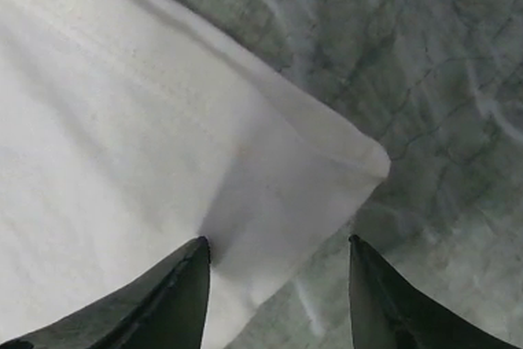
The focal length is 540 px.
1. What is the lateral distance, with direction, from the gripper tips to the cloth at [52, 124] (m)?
left 0.057 m
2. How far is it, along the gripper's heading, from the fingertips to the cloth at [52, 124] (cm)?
around 1.9 cm
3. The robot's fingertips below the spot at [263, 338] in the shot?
no
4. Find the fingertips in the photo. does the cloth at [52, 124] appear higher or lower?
higher
